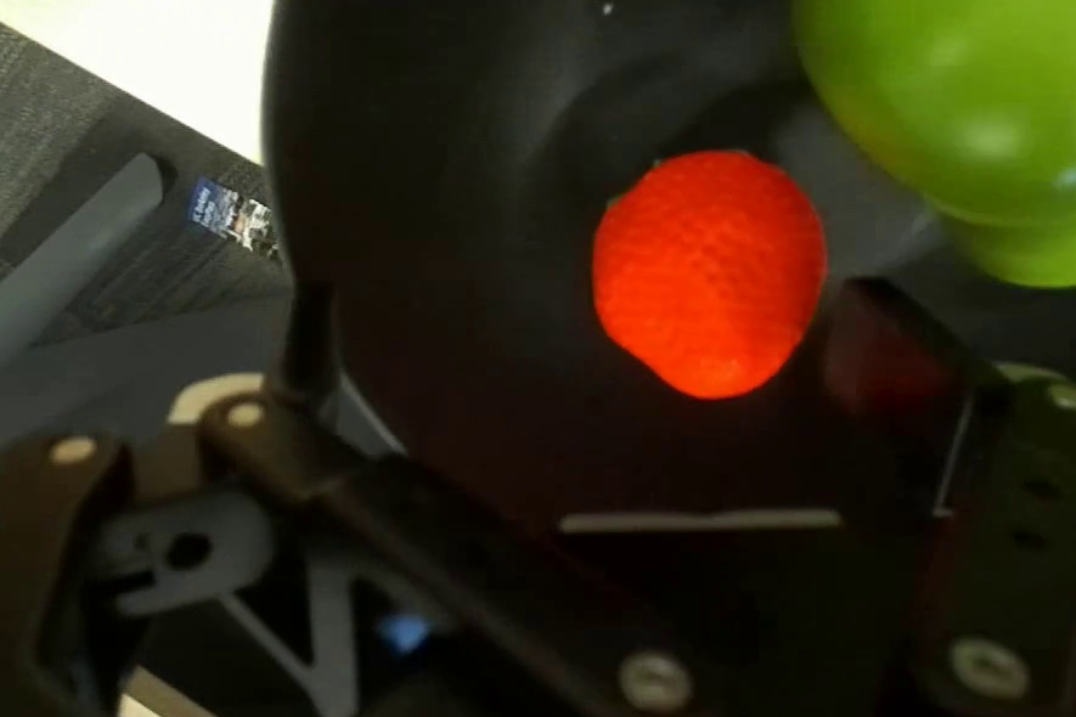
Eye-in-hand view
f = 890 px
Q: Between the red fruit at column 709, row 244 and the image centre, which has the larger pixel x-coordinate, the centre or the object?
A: The object
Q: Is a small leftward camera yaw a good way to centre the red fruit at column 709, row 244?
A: No
